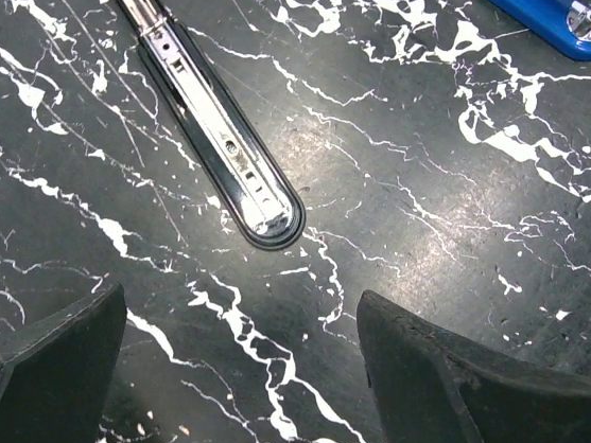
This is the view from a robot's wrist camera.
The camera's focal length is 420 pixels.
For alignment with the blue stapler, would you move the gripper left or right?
right
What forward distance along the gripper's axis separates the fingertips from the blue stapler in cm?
17.2
